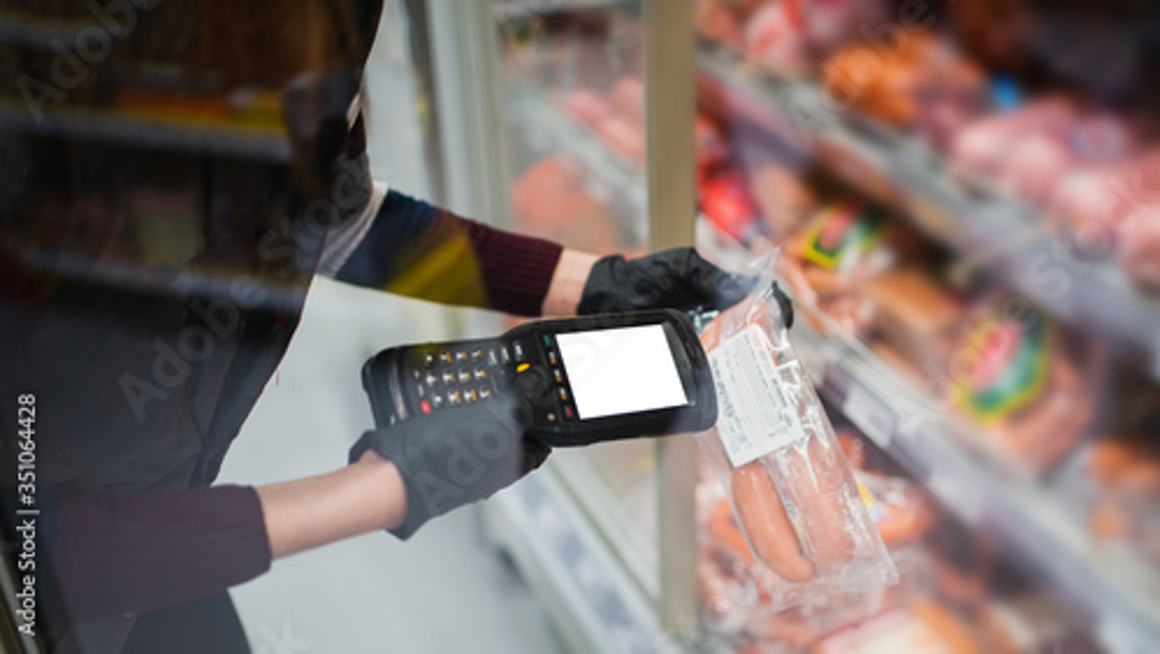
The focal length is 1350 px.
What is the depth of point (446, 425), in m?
0.82
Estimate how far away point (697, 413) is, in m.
0.88
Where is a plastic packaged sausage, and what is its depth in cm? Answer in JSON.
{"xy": [785, 460], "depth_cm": 88.9}
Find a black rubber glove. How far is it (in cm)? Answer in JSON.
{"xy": [667, 286], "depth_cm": 101.4}
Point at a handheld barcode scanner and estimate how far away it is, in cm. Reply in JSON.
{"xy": [562, 376], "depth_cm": 86.1}
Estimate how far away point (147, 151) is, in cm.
75.9
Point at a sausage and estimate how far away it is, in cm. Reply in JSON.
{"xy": [820, 502], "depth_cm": 90.1}
